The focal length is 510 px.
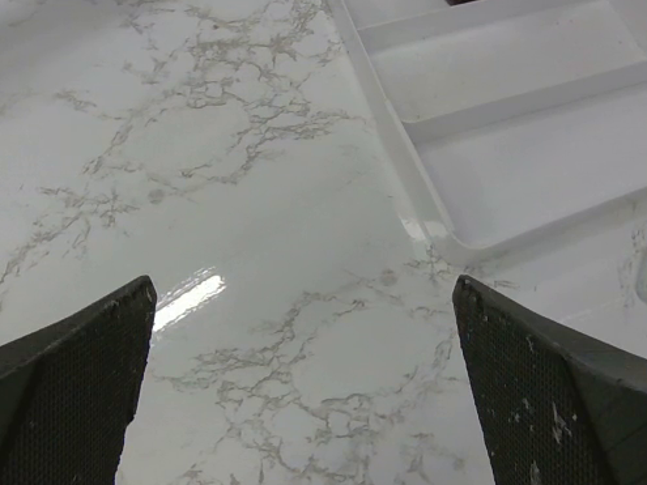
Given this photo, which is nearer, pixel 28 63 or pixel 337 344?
pixel 337 344

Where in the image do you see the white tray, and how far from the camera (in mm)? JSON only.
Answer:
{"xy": [547, 101], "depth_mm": 429}

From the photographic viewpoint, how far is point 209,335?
0.371 m

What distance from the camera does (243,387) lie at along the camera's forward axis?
1.180ft

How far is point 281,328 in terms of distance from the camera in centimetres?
37.5

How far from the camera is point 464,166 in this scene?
0.421 meters

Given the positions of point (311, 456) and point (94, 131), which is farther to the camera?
point (94, 131)

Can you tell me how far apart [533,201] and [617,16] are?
0.222 meters

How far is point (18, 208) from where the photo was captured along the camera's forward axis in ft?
1.306

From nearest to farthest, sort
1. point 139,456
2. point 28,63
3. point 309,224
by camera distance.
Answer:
point 139,456 < point 309,224 < point 28,63

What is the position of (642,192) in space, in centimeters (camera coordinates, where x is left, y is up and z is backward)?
(-24.3, 3.8, -39.1)

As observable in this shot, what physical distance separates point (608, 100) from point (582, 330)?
209 millimetres

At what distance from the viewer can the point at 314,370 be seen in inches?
14.40

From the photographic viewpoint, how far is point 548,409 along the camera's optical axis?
0.307 ft

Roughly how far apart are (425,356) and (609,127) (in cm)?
25.9

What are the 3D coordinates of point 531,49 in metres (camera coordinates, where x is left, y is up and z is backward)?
(-0.190, 0.177, -0.462)

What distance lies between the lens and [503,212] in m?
0.409

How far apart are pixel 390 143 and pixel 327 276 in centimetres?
12.1
